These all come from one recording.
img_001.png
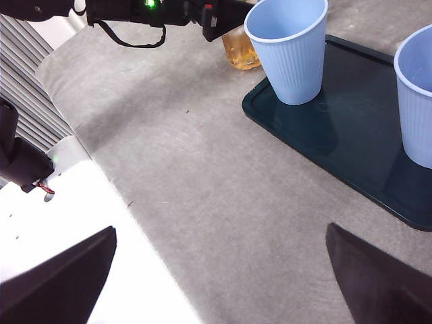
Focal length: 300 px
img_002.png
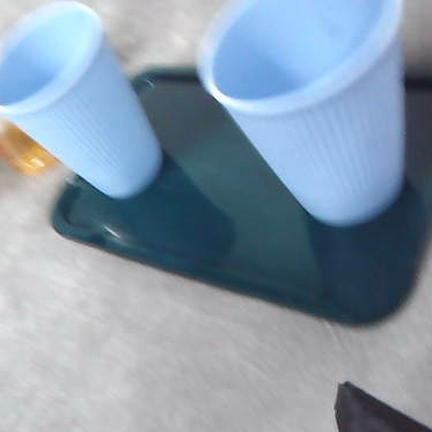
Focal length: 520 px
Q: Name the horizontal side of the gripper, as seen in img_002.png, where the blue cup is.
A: Left.
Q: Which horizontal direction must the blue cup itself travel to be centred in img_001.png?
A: Left.
